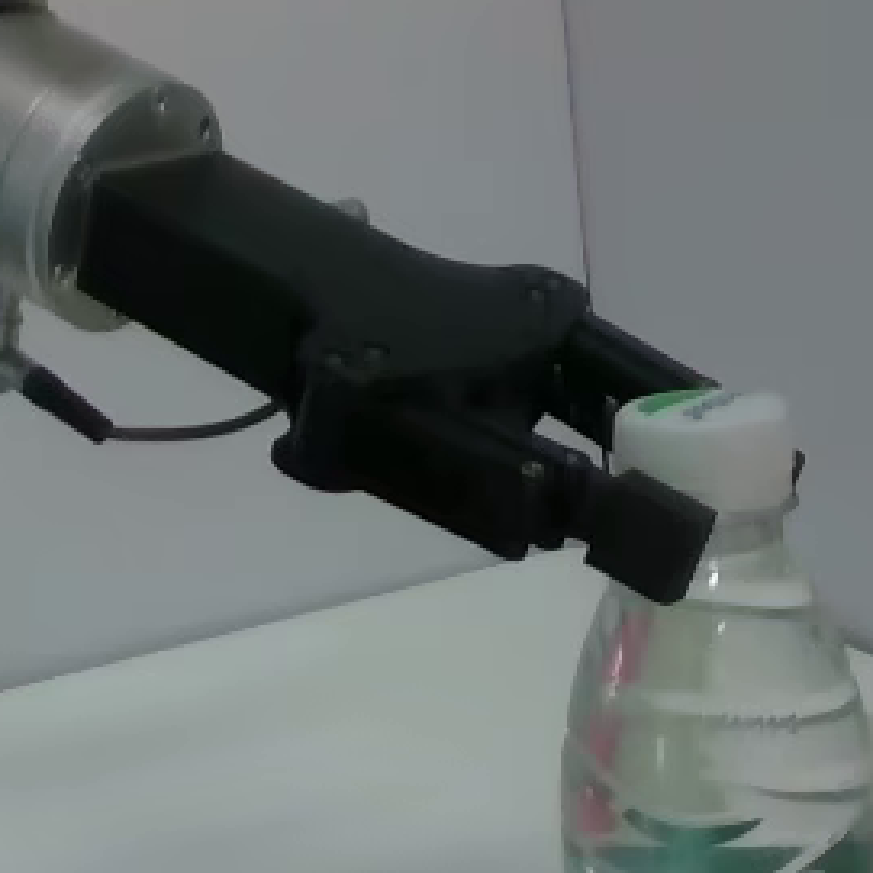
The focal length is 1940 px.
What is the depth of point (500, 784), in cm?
71.2
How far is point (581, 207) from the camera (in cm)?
91.8
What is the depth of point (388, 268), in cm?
39.2
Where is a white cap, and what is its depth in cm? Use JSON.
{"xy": [719, 446], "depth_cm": 35.6}
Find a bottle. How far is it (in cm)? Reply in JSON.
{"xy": [719, 771], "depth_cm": 36.7}
